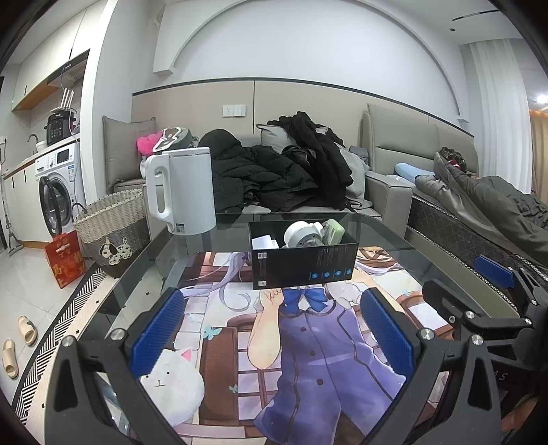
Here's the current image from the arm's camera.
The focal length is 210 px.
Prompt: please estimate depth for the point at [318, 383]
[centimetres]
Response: 17.0 centimetres.

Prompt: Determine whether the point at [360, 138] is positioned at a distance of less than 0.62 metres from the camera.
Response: No.

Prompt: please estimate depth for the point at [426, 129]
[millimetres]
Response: 1407 millimetres.

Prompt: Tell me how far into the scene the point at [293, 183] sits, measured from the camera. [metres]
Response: 0.977 metres.

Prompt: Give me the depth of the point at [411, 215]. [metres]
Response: 1.065 metres.

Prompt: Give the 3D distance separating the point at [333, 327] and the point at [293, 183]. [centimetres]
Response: 80.6 centimetres.

